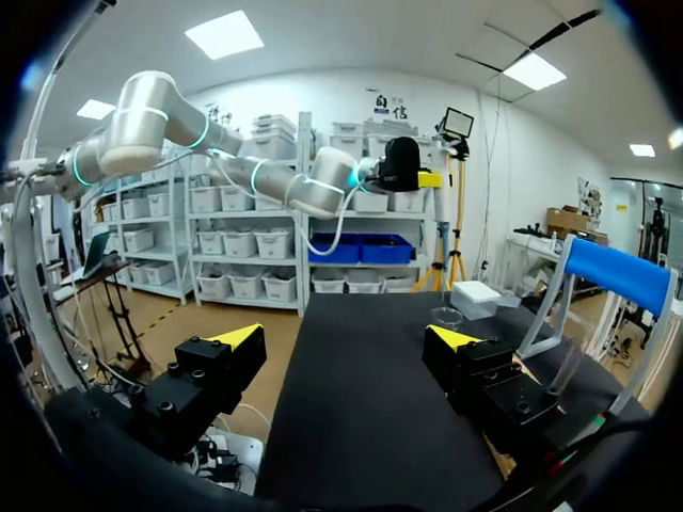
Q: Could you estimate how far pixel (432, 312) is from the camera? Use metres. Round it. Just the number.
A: 0.4
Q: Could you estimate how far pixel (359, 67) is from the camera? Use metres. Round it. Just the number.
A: 1.9
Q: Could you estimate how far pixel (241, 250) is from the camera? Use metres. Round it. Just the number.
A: 1.9
